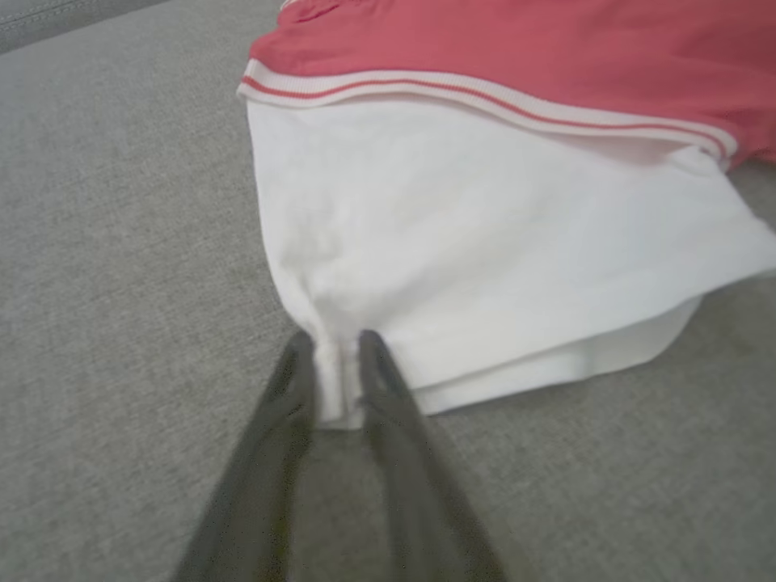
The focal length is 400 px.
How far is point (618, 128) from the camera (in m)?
0.116
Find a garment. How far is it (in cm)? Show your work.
Pixel: (523, 247)
Opposite edges: (271, 268), (733, 190)
Span in pixels = √((733 - 271)² + (268 - 190)²) = 469 px
True span ≈ 12.3 cm
Distance from the camera = focal length × true span / span in pixels = 400 × 12.3 / 469 = 10.5 cm
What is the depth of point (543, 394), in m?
0.094
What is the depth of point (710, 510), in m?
0.083
